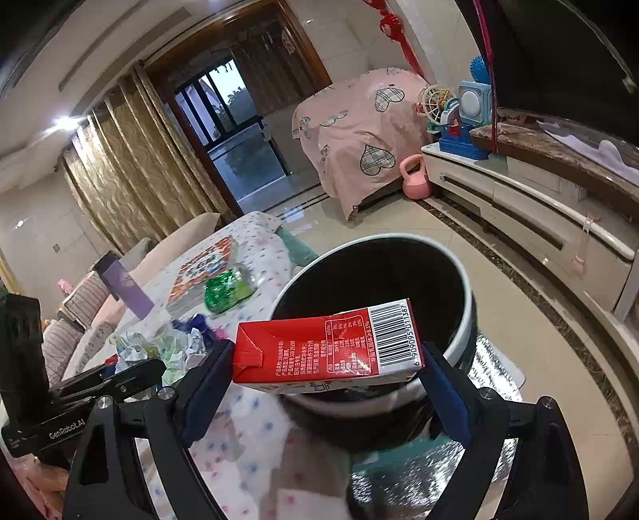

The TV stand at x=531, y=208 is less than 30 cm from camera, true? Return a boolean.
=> false
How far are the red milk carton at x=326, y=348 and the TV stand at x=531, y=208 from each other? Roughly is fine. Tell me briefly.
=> 81 cm or so.
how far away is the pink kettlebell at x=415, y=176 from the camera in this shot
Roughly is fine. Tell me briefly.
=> Looks like 128 cm.
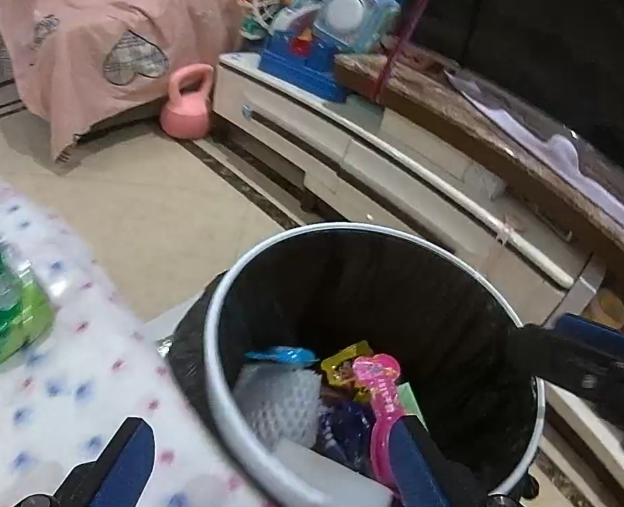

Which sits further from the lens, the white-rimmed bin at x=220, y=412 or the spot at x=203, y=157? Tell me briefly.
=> I think the spot at x=203, y=157.
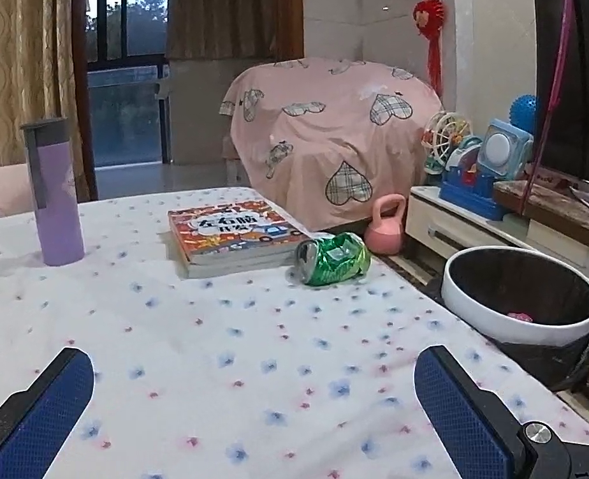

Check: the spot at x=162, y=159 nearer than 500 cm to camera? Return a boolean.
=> true
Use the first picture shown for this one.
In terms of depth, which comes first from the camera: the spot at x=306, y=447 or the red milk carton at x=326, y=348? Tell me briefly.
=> The red milk carton at x=326, y=348 sits closer.
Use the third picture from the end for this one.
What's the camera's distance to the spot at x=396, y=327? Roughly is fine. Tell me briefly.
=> 10 cm, roughly.
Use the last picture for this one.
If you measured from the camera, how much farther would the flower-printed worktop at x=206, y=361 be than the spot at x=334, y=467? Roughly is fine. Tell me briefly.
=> Looks like 10 cm.
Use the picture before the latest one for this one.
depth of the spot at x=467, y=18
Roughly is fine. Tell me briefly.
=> Somewhere near 88 cm.
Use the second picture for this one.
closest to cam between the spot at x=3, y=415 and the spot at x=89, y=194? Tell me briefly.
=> Pretty sure it's the spot at x=3, y=415.
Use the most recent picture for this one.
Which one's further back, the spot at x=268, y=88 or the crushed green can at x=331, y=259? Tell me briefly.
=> The spot at x=268, y=88 sits farther back.
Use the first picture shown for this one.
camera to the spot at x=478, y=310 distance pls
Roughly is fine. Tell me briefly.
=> About 68 cm.
